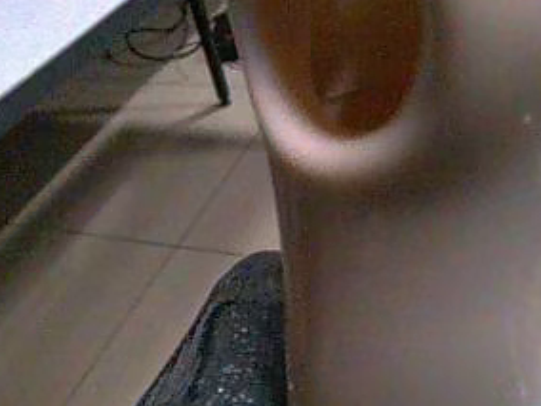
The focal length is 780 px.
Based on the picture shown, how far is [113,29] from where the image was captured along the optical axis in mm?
431

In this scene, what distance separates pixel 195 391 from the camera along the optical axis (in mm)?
63

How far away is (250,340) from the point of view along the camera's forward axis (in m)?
0.07

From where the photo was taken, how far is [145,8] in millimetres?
453

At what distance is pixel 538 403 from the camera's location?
5.5 cm

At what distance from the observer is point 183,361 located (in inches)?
2.67

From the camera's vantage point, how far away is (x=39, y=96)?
39.3cm
